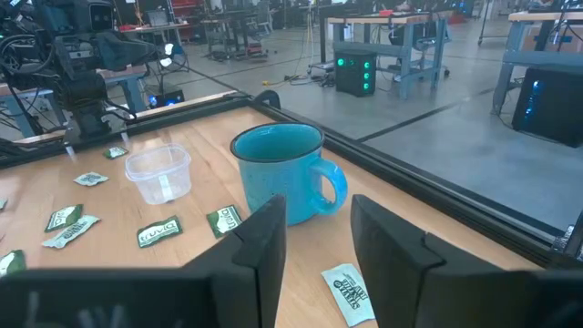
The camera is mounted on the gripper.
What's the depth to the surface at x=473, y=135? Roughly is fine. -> roughly 240 centimetres
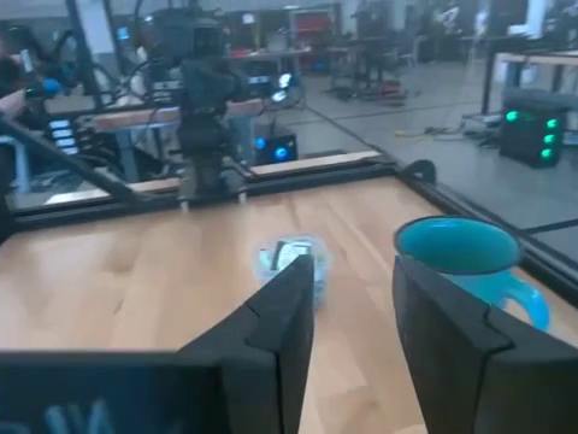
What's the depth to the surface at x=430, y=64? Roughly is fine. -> roughly 471 centimetres
